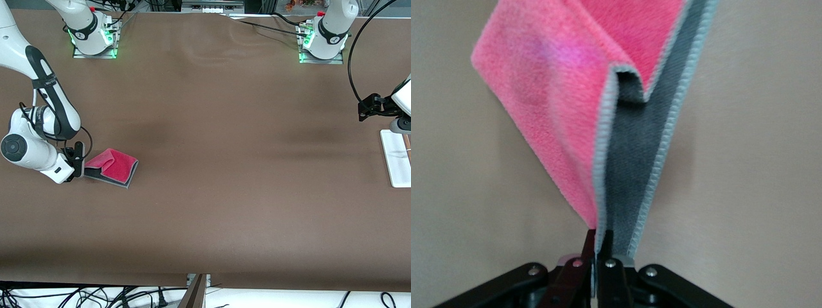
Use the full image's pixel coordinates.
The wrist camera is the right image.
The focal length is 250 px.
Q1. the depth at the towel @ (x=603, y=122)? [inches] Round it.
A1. I'd estimate 5 in.

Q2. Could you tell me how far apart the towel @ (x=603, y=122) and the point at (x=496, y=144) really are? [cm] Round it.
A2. approx 9 cm

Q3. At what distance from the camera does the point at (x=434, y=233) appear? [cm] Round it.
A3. Depth: 19 cm.

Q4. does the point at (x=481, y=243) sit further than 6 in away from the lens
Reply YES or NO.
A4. YES.

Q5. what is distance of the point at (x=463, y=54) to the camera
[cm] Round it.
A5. Maybe 17 cm.

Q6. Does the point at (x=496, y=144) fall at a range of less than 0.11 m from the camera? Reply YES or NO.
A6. NO.

